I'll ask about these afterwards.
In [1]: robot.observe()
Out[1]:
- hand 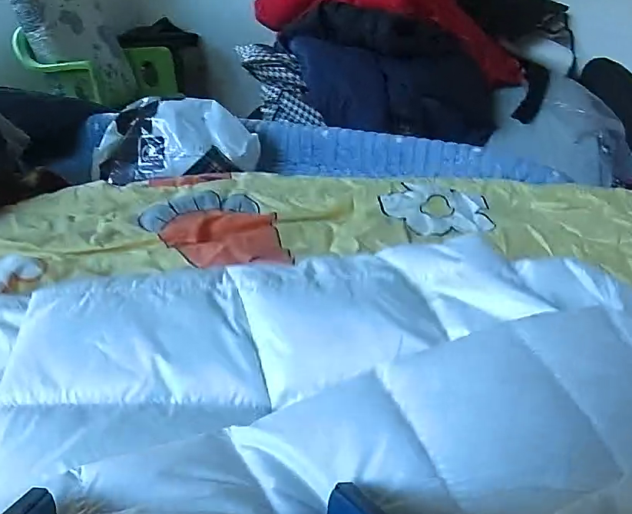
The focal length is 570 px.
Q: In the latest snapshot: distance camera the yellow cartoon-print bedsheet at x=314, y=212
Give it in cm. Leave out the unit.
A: 43.9
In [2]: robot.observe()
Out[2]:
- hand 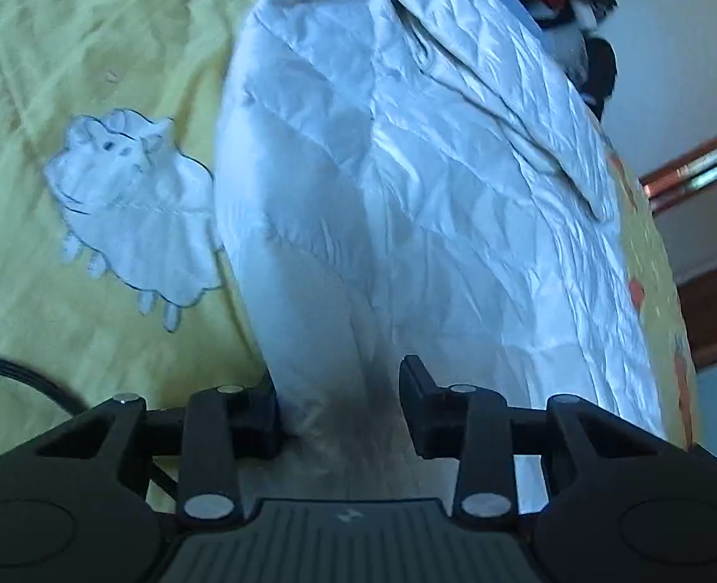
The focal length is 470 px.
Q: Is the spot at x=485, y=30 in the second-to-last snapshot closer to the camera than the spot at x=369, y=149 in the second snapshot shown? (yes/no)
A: No
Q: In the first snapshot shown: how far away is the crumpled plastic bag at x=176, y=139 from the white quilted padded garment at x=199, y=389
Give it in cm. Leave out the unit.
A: 45.2
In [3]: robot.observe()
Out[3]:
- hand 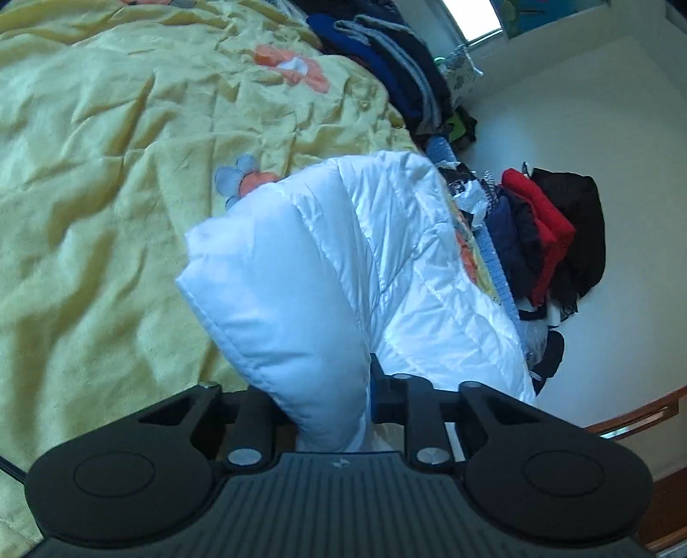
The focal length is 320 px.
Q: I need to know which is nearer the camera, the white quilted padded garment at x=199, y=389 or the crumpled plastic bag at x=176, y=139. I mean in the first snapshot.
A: white quilted padded garment
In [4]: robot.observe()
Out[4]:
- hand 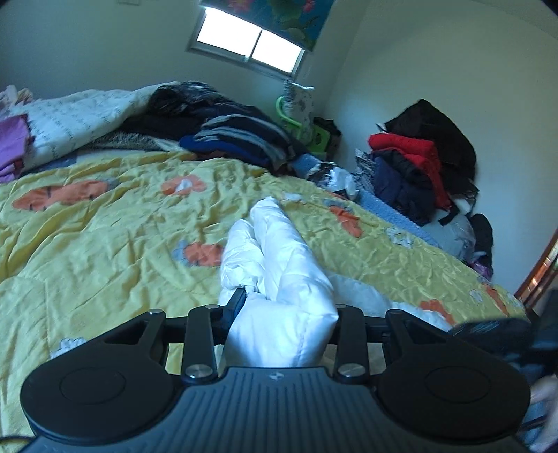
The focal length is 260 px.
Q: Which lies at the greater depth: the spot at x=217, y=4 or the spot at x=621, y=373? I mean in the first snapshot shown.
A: spot at x=217, y=4
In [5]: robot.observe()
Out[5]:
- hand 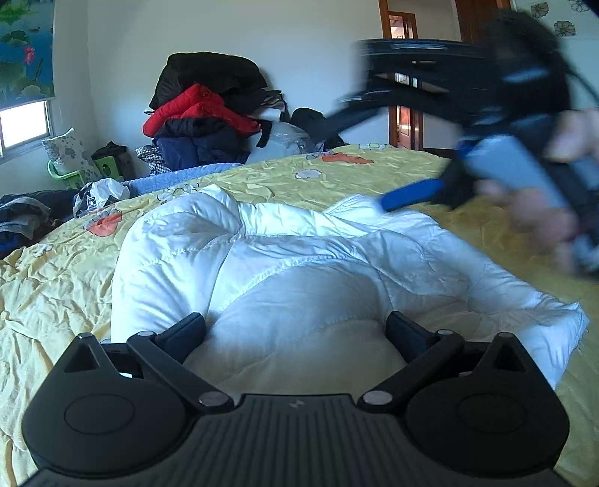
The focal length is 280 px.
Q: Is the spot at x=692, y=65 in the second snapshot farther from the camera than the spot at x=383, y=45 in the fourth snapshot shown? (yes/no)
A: No
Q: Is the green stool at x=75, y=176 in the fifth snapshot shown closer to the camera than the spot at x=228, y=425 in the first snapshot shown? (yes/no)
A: No
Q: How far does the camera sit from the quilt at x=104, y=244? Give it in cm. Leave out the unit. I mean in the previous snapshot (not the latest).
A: 27.6
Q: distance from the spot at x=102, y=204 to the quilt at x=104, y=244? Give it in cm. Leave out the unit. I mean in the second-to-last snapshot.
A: 13.0
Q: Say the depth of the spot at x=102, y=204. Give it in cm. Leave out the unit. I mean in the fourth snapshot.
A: 36.2
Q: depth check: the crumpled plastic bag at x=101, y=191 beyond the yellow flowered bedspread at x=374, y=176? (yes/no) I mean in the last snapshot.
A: Yes
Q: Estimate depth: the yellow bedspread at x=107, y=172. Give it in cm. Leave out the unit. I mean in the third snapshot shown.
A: 10.4
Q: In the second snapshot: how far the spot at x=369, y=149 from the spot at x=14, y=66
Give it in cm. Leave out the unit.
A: 15.9
